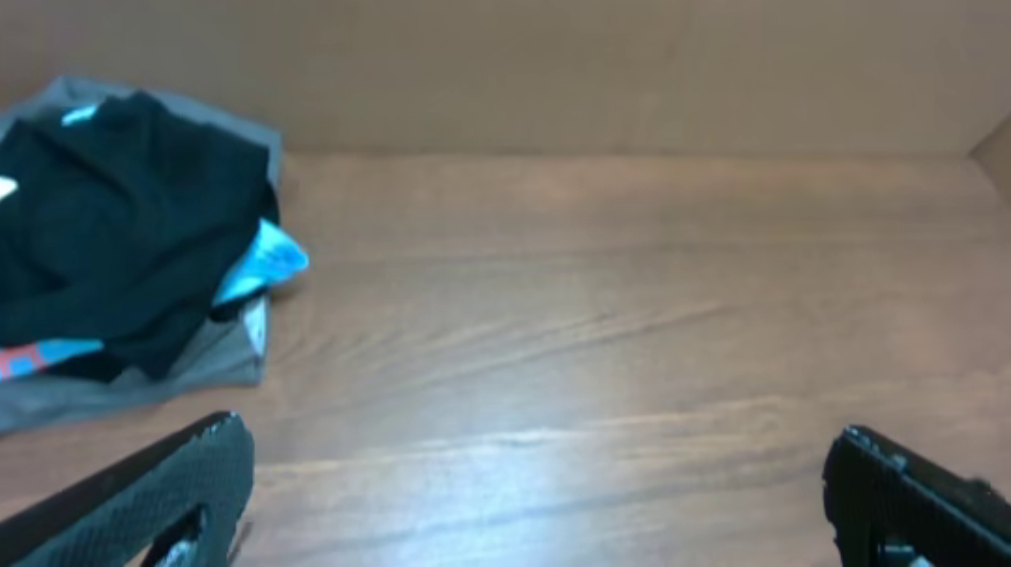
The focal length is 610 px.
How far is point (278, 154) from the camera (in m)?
0.684
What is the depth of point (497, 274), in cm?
70.5
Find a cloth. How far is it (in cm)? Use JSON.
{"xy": [43, 399], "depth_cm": 48.8}
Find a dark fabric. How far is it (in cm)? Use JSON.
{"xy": [94, 259], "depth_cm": 46.1}
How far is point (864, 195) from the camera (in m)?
0.938
